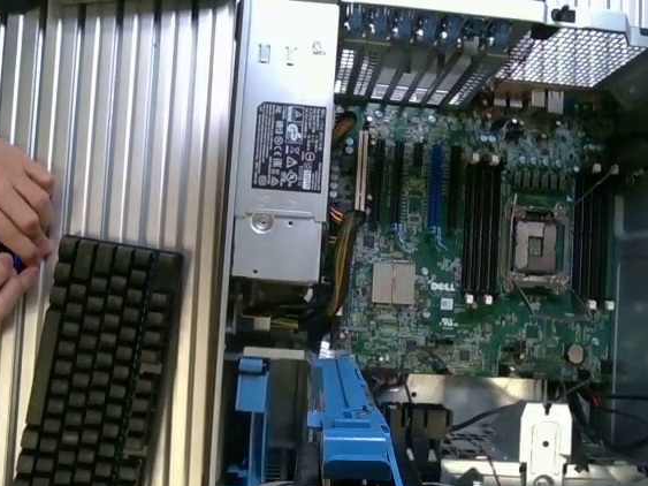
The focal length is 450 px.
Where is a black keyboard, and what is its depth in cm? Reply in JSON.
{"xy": [107, 342], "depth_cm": 44.6}
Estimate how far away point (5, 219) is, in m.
0.432
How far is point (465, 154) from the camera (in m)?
0.491
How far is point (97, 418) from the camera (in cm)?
44.3
